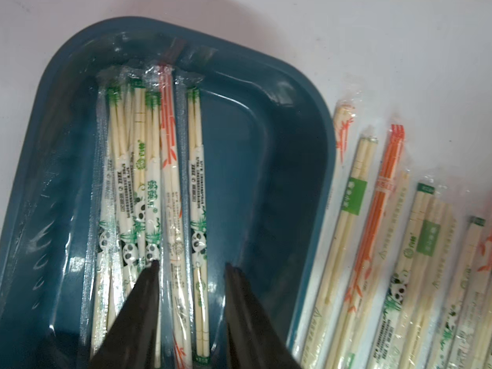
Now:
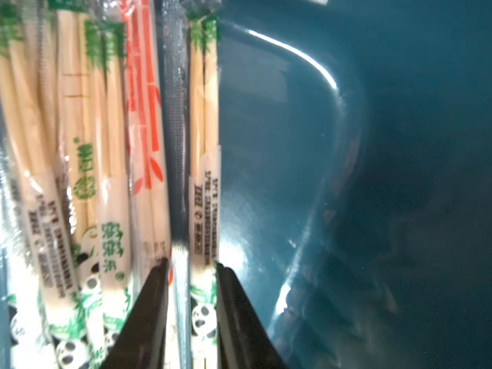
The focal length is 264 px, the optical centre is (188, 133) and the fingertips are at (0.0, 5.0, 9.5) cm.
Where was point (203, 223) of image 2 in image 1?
[196, 184]
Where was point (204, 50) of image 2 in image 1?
[194, 101]
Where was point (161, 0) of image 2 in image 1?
[175, 82]
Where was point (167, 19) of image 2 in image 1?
[178, 89]
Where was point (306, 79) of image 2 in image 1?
[243, 115]
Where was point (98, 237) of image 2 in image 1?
[145, 189]
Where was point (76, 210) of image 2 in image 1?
[136, 175]
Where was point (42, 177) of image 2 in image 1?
[124, 155]
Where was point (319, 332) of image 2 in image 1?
[261, 247]
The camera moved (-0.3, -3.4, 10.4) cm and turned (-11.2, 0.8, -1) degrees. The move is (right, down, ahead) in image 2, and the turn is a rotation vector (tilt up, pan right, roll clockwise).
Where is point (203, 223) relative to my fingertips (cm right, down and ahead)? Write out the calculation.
Same point in image 1: (196, 184)
Lens distortion: small
Corrected for the turn = (196, 184) rotated by (11.2, -0.8, 1) degrees = (192, 132)
Disparity in y = 132 - 223 = -91 px
Pixels from centre = 132 - 133 = -1 px
Depth = (focal length * move down - pixels from centre * move ahead) / disparity = (264 * (-3.4) - (-1) * 10.4) / (-91) = (-897.6 - (-10.4)) / (-91) = -887.2 / (-91) = 9.7 cm
Right of the camera ~ 0.6 cm
Down from the camera ~ 3.1 cm
From the fingertips = (right, down, depth) - fingertips = (0.6, 3.1, 9.7) - (0.0, 5.0, 9.5) = (0.6, -1.9, 0.2) cm
Between the fingers? maybe
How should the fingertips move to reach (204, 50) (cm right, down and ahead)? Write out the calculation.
Same point in image 1: (194, 101)
Lens distortion: small, but non-square pixels can throw off triangulation
Estimated depth ~ 8.5 cm
Right of the camera ~ 0.5 cm
Down from the camera ~ -2.5 cm
From the fingertips = (right, down, depth) - fingertips = (0.5, -2.5, 8.5) - (0.0, 5.0, 9.5) = (0.5, -7.5, -1.0) cm
Between the fingers? no
